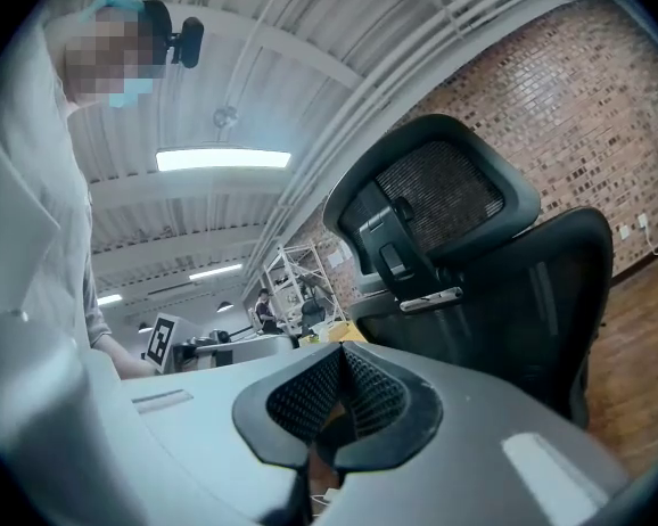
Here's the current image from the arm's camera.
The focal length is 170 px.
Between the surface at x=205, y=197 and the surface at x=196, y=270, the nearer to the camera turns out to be the surface at x=205, y=197.
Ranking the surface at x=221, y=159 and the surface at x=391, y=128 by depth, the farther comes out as the surface at x=391, y=128.
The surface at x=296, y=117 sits 1.60m from the camera.
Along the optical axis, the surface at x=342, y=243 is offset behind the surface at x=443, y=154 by 2.24m.
